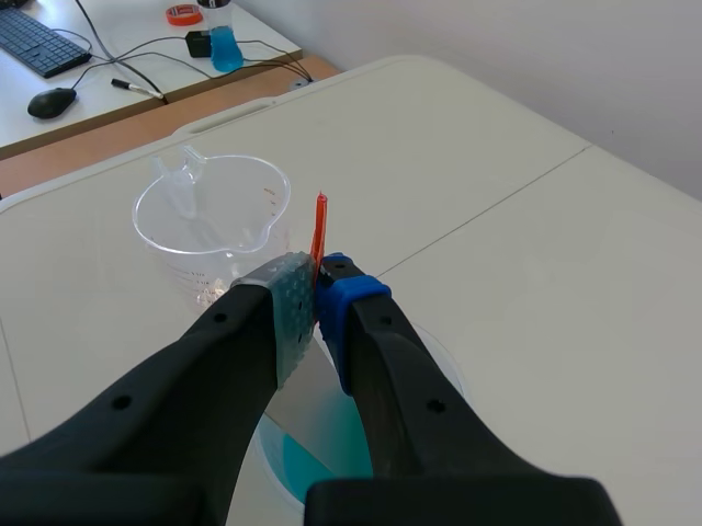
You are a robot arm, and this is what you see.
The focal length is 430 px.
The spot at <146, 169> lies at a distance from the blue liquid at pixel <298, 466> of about 13.1 inches.
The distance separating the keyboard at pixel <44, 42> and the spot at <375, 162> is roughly 41.4 inches.
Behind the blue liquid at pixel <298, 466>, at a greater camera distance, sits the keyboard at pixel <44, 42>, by 31.6 inches.
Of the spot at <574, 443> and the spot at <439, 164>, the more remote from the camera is the spot at <439, 164>.
